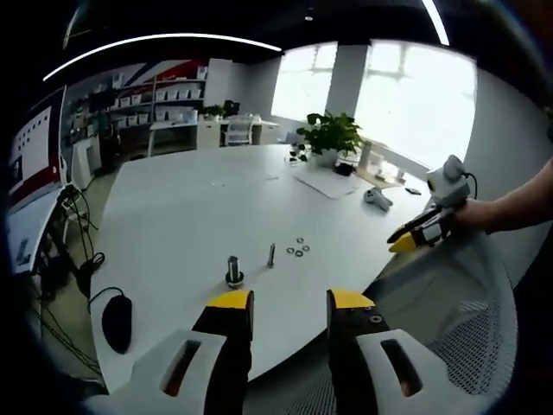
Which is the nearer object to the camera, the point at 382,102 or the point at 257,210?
the point at 257,210

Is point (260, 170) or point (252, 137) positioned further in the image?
point (252, 137)

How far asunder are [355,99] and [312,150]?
2.056 m

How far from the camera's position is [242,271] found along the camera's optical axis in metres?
0.364

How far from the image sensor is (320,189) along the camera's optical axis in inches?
31.70

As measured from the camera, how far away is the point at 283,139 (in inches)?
167.90

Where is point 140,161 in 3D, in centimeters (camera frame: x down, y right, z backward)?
(-29.5, -90.1, -83.3)

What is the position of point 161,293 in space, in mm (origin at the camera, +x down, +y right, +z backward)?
(163, -241, -263)

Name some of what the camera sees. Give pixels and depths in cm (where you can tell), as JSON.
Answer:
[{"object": "threaded stud", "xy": [233, 271], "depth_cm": 30.8}, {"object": "white table", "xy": [190, 207], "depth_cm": 52.7}, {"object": "black mouse", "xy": [117, 321]}, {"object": "potted plant", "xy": [329, 138], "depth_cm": 104.3}]

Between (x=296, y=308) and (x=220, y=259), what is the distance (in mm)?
195

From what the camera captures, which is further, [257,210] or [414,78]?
[414,78]

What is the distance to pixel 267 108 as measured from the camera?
477.3 centimetres

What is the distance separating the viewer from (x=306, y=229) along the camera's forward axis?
20.94 inches

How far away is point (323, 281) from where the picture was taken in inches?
14.61

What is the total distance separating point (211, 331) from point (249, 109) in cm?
657.5

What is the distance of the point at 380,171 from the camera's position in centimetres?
121.7

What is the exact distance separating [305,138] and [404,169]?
5.706 ft

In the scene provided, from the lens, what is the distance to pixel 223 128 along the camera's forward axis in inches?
134.95
